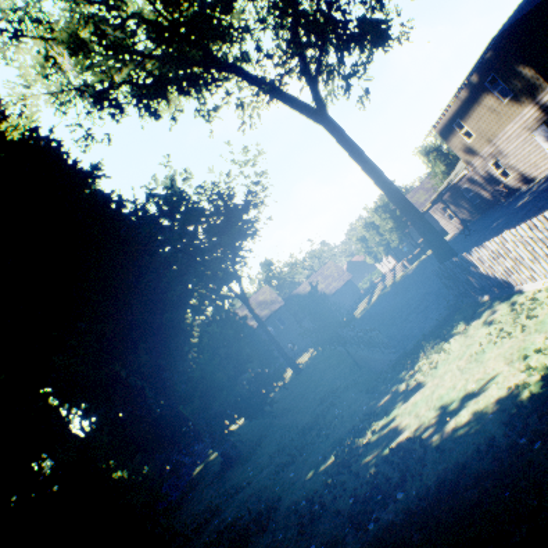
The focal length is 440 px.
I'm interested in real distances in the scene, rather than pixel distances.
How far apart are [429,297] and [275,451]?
980cm

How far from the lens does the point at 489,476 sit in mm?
4637

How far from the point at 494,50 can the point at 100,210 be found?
2206 centimetres

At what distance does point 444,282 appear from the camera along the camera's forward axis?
12764 millimetres

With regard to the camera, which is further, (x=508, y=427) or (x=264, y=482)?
(x=264, y=482)

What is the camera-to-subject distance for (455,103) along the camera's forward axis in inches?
1013

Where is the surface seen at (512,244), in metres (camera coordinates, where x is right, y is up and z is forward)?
(4.79, 0.58, 8.29)

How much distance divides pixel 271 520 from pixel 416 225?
1301 centimetres

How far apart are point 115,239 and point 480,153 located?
22.6m

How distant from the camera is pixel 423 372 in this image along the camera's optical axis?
31.5 feet

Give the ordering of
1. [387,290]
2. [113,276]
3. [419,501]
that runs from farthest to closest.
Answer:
1. [387,290]
2. [113,276]
3. [419,501]

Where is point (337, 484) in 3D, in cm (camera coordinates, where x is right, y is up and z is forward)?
(120, -382, 822)

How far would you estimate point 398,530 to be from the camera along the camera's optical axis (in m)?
5.22

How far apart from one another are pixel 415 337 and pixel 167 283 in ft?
54.1

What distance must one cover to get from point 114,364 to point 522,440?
21.6 metres

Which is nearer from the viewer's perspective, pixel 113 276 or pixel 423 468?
pixel 423 468

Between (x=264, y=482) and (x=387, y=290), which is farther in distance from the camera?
(x=387, y=290)

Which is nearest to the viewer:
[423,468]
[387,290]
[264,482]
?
[423,468]

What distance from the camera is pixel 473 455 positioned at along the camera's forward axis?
17.3ft

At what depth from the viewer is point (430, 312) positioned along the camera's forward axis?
1491 centimetres

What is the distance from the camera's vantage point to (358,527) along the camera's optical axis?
6134mm

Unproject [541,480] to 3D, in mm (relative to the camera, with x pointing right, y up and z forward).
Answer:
(2512, -1943, 3948)

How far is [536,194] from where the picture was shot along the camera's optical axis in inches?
753
